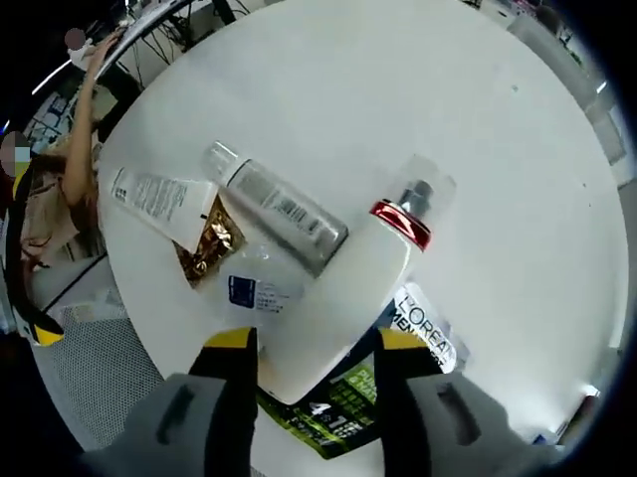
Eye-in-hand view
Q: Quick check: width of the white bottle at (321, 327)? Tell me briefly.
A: Width-wise, the white bottle at (321, 327) comes in at 3.6 centimetres.
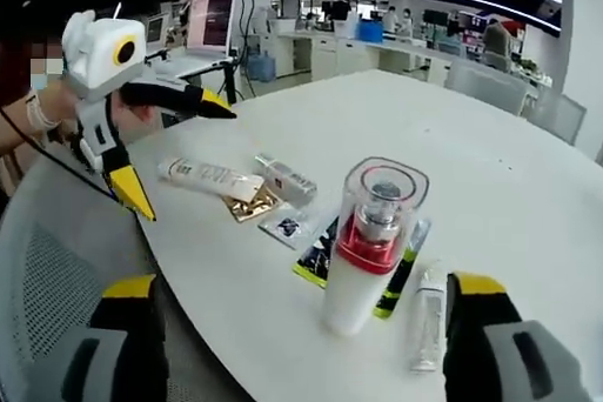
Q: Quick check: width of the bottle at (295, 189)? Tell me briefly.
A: Width-wise, the bottle at (295, 189) comes in at 4.1 centimetres.
